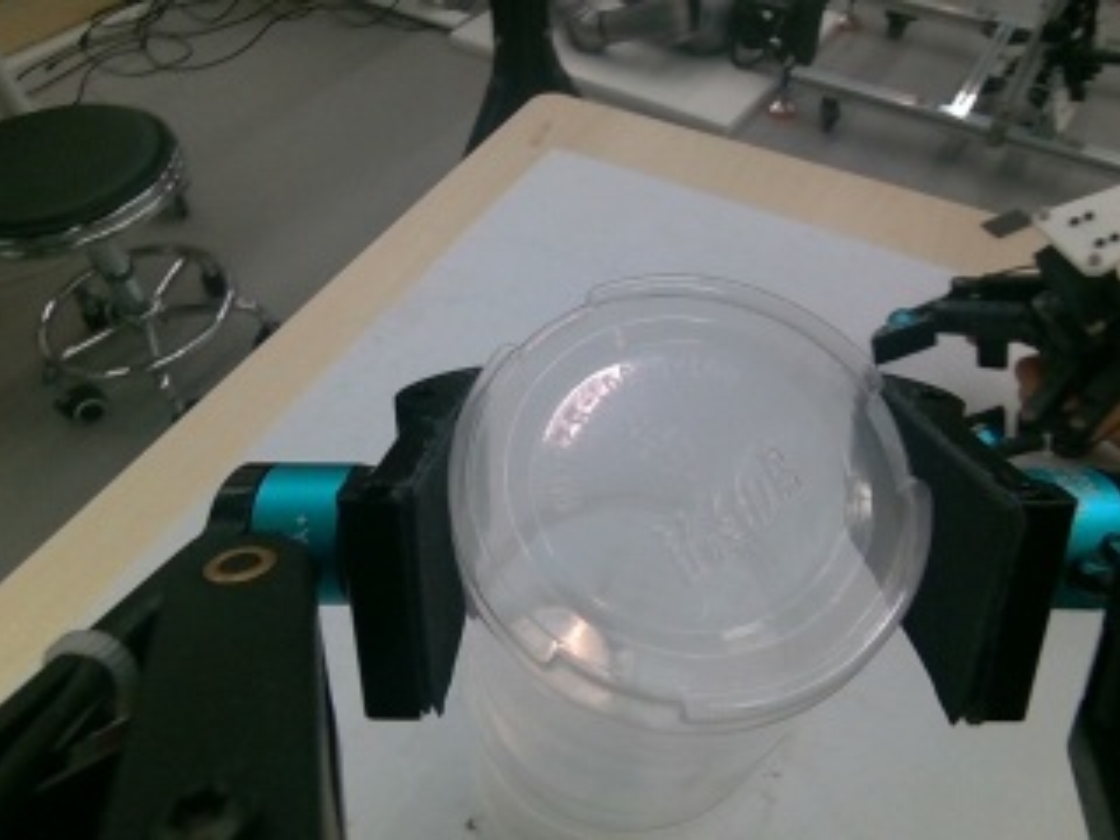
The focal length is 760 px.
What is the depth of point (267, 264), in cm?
150.4
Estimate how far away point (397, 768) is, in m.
0.362
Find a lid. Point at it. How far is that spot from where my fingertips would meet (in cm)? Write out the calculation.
Where the fingertips would meet: pixel (667, 470), depth ~ 11.4 cm
Lid: pixel (691, 505), depth ~ 9.2 cm
Forward = object depth - fingertip depth = 9.2 - 11.4 = -2.2 cm
Right of the fingertips ~ 0.1 cm
Down from the fingertips ~ 0.3 cm
Distance = sqrt(forward**2 + right**2 + down**2) = sqrt((-2.2)**2 + 0.1**2 + 0.3**2) = 2.2 cm
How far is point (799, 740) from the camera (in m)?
0.369
